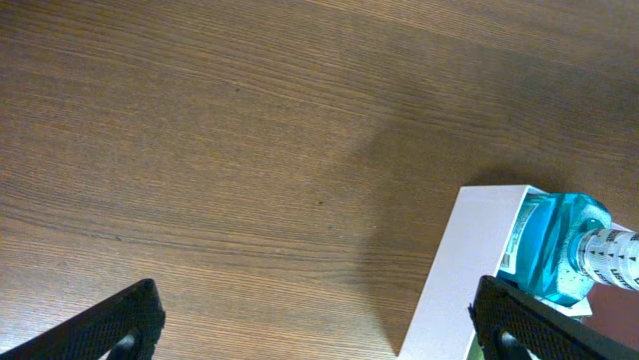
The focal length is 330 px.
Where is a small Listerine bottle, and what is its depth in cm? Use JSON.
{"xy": [566, 253], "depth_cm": 20.7}
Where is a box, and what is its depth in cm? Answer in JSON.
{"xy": [440, 335], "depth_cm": 28.5}
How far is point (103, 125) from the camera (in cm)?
30.3
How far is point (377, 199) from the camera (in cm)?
33.2
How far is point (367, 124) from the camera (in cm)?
33.5
